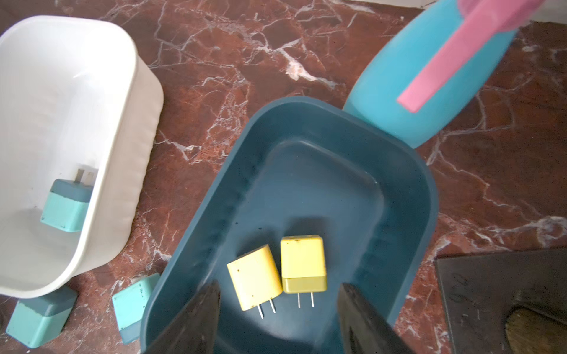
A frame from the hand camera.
Euclidean distance, fingertips → the dark blue box near (306, 190)? A rough figure will do. Use a full sentence.
=> Measured from the fingertips, the dark blue box near (306, 190) is 13 centimeters away.
